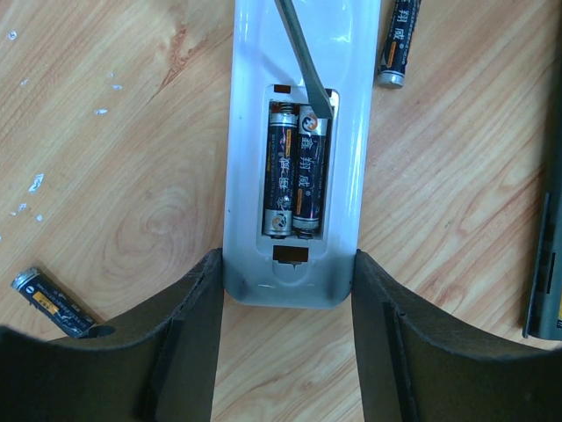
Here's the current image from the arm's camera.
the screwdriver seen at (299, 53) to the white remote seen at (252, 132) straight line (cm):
2.9
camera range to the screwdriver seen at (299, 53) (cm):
12.0
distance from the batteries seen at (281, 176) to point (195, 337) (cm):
5.8
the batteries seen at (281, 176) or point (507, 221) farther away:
point (507, 221)
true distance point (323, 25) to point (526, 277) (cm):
13.1
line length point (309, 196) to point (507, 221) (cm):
8.7
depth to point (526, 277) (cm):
15.6
